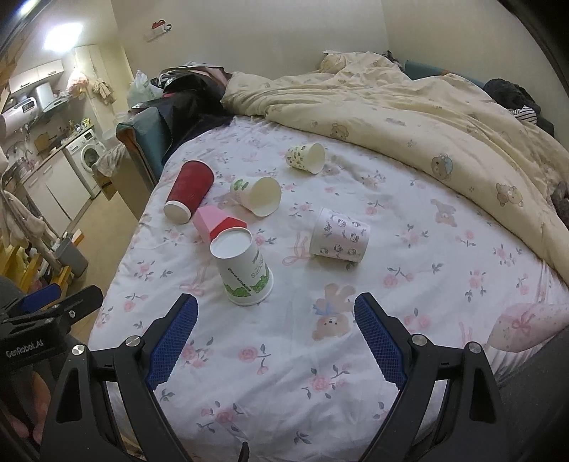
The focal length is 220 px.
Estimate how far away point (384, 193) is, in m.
0.363
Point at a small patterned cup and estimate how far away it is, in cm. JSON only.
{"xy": [307, 156], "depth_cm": 43.5}
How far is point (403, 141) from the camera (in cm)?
37.9
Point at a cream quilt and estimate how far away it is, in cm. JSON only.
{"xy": [408, 117], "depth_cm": 44.7}
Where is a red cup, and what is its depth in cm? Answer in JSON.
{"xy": [188, 192], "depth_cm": 41.2}
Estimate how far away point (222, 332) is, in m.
0.249
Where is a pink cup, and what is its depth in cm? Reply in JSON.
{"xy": [217, 221], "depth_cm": 30.6}
